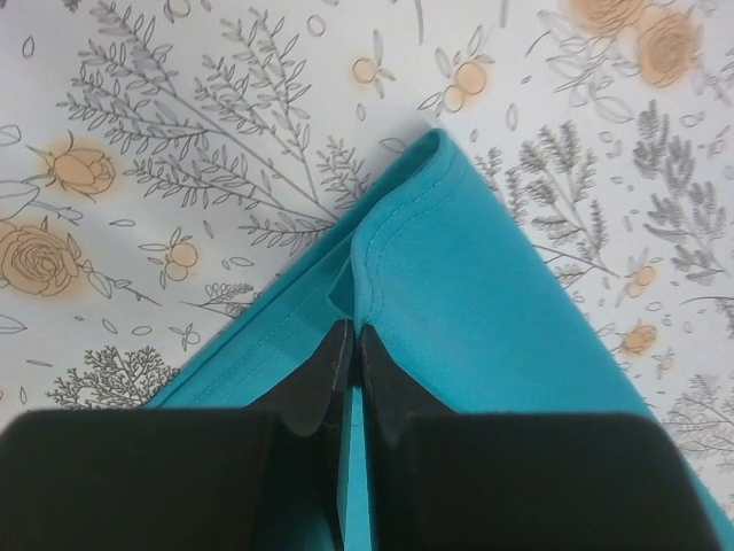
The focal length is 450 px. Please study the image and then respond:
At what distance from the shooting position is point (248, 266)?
18.2 centimetres

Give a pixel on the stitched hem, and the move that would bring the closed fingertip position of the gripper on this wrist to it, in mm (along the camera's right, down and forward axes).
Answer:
(401, 219), offset (18, -41, 26)

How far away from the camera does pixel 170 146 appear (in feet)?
0.53

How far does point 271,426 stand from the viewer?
0.111 feet

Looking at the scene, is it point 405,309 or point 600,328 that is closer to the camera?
point 405,309

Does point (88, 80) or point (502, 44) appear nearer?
point (88, 80)

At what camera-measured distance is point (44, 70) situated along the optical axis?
0.14 metres

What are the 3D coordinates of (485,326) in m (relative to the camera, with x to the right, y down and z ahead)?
(0.051, 0.019, 0.181)

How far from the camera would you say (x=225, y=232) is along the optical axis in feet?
0.58

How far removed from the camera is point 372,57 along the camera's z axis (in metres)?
0.16

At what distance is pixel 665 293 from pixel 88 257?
0.894 ft

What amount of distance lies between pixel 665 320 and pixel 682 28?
0.468ft

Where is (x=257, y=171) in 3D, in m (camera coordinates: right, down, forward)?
(-0.038, -0.041, 0.170)

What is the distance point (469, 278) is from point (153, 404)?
0.14 m

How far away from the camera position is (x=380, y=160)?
0.18 m

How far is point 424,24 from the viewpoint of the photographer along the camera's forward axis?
163 millimetres

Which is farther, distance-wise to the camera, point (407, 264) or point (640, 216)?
point (640, 216)

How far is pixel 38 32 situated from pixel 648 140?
0.24 m
